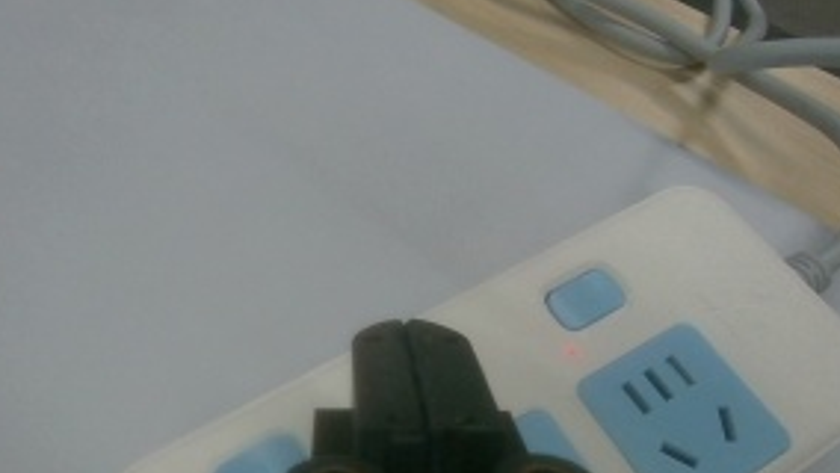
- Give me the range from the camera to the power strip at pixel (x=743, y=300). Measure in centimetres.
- Roughly 15 centimetres
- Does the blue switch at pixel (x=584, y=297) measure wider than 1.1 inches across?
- No
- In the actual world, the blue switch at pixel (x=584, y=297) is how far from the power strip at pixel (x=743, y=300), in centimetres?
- Roughly 4 centimetres
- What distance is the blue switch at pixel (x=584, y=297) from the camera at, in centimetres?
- Roughly 15 centimetres
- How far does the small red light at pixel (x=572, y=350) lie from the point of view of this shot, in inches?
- Roughly 6 inches
